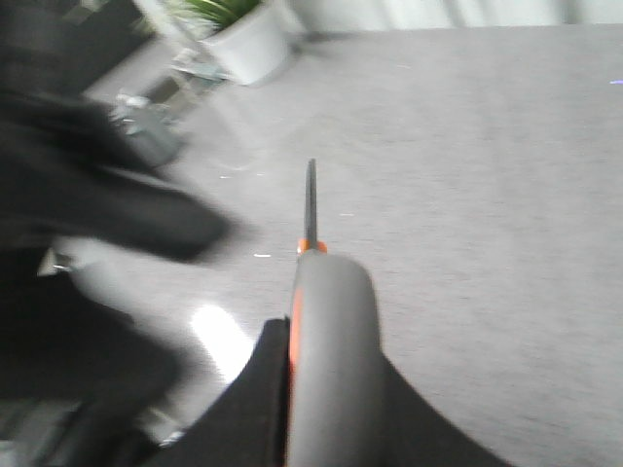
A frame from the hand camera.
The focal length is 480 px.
What distance is the point at 586,326 from the camera at?
Answer:
13.2 in.
What's the distance between the point at 103,178 and the point at 371,369?
Answer:
3.9 in.
From where this photo was taken, how far away is the point at 195,140?
Answer:
39.5 in.
Please compute the straight-line distance between the point at 214,157 and the point at 428,109.
Answer:
16.9 in.
How much distance lies between the point at 70,182 and the point at 195,140, point to point?
Answer:
35.7 in.
